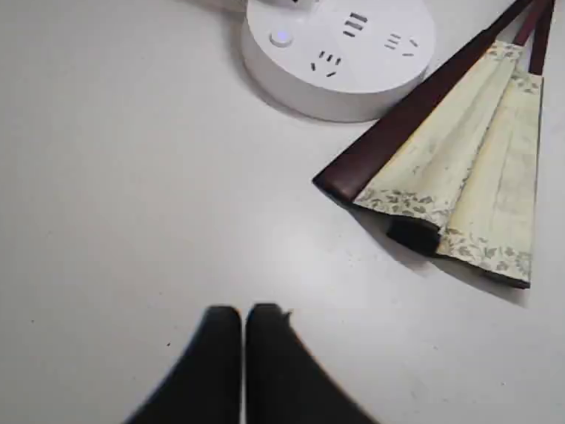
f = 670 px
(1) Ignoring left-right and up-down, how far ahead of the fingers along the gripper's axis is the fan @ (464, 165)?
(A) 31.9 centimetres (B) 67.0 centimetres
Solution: (A)
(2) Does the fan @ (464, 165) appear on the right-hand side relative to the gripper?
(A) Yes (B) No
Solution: (A)
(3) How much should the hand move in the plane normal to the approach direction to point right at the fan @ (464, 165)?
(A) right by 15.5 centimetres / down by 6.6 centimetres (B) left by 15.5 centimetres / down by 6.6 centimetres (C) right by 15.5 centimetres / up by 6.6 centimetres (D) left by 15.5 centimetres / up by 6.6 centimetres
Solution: (A)
